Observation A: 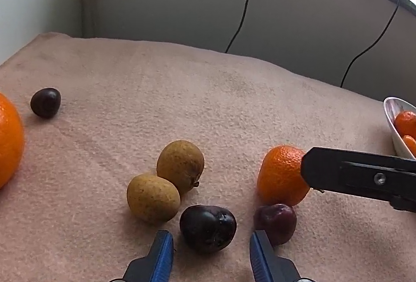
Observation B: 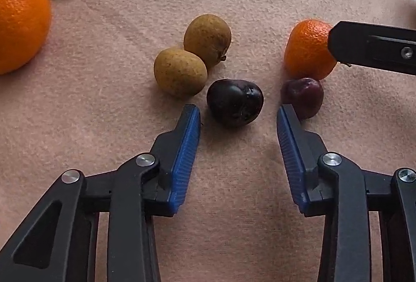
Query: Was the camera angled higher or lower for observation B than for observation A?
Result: lower
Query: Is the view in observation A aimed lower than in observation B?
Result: no
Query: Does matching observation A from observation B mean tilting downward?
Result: no
